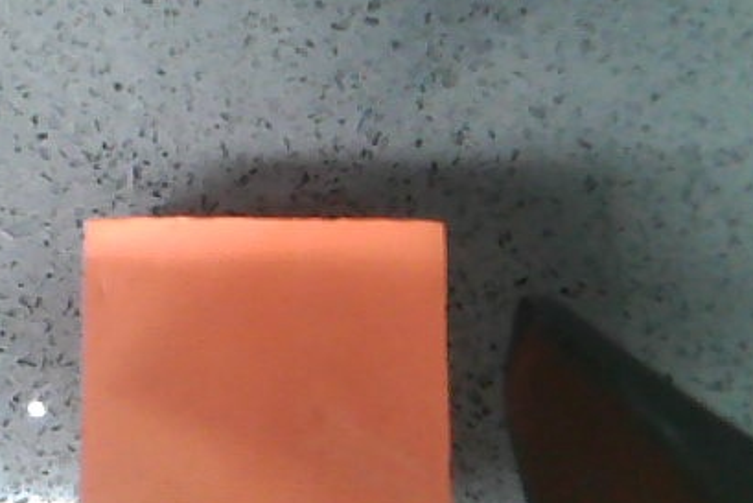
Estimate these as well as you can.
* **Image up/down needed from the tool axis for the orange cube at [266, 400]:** Down
